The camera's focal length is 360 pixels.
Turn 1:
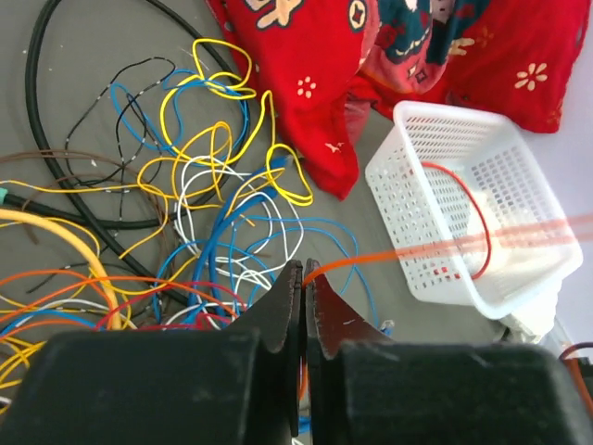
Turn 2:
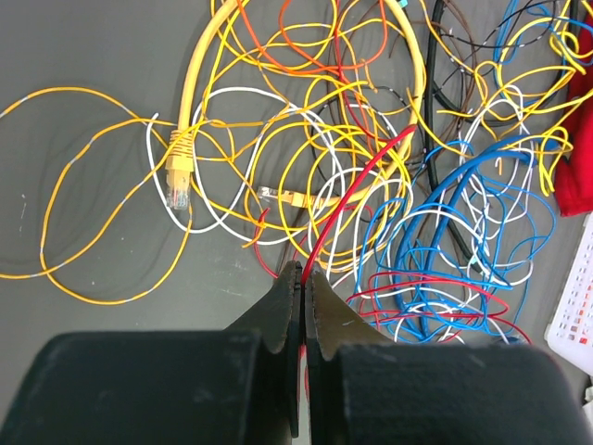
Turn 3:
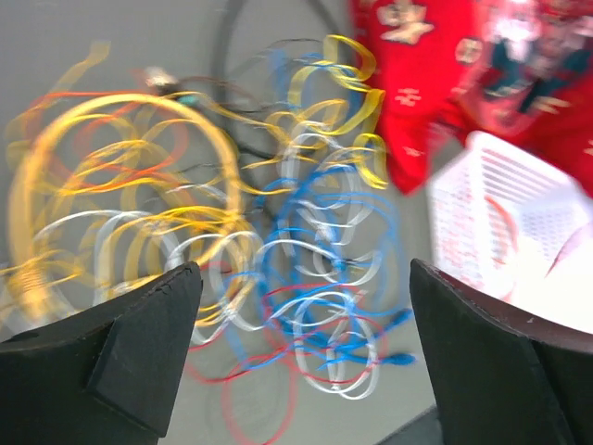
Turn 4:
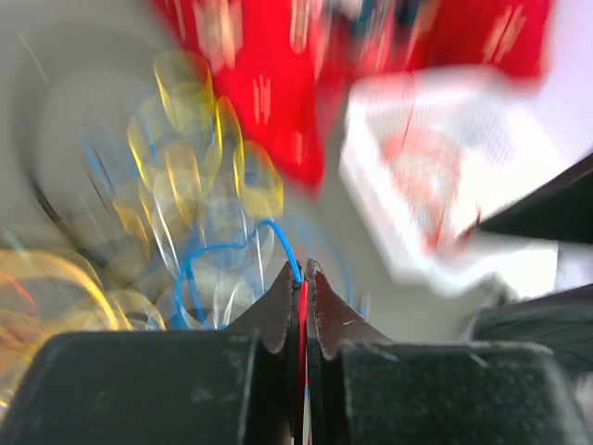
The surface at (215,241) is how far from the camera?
I'd estimate 40.2 cm.
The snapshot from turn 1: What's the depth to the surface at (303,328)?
The camera is 9.6 cm from the surface at (303,328).
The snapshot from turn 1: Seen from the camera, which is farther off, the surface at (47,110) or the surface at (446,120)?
The surface at (446,120) sits farther back.
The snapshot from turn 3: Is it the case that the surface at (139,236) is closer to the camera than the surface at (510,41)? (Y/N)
Y.
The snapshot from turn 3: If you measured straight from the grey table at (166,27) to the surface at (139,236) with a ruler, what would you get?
They're about 21.1 cm apart.
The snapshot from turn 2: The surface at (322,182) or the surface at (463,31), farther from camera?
The surface at (463,31) is farther.
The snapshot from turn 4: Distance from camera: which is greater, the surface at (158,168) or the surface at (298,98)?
The surface at (298,98) is more distant.
